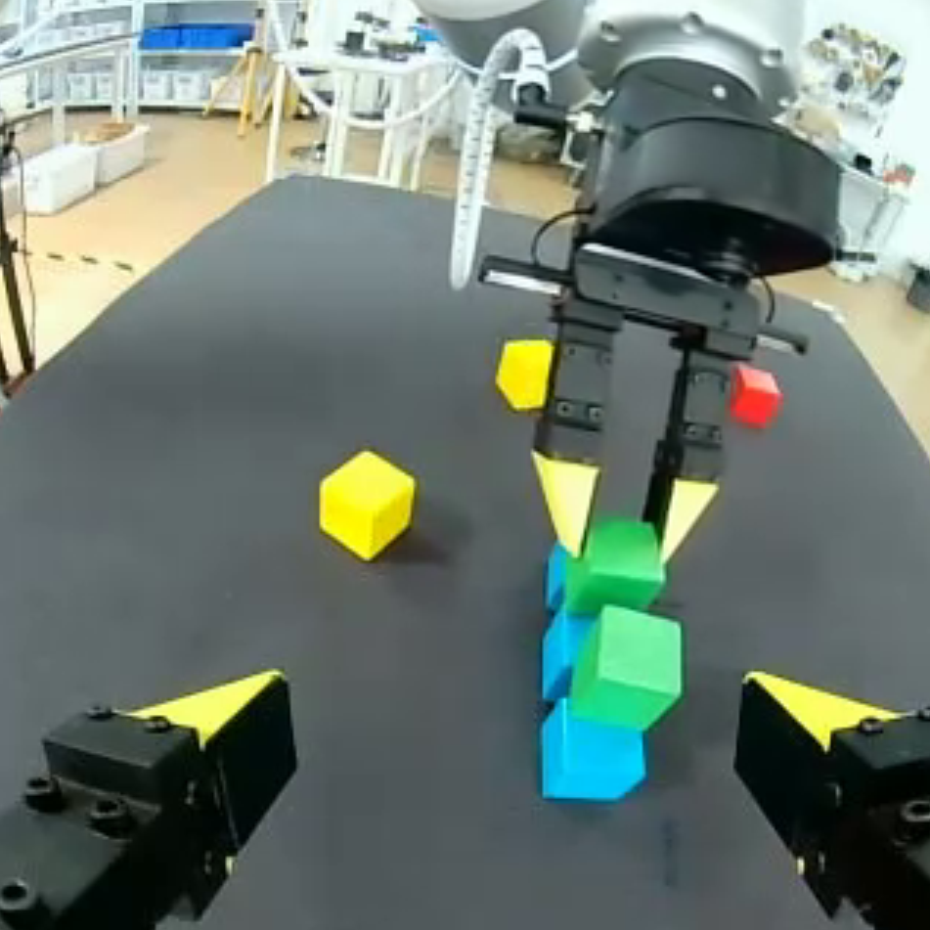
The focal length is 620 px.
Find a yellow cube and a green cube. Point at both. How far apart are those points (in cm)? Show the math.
Yellow cube: at (365, 500), depth: about 25.4 cm
Green cube: at (626, 679), depth: about 18.6 cm
Difference in the image plane: about 11.3 cm
Depth difference = 25.4 - 18.6 = 6.8 cm
Total distance = sqrt(difference in the image plane^2 + depth difference^2) = sqrt(11.3^2 + 6.8^2) = 13.2 cm
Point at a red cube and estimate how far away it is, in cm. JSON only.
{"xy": [758, 391], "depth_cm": 42.4}
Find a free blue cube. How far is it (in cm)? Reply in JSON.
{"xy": [588, 758], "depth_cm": 19.3}
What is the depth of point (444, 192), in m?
3.00
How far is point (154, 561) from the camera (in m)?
0.23
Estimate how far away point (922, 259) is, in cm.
414.4
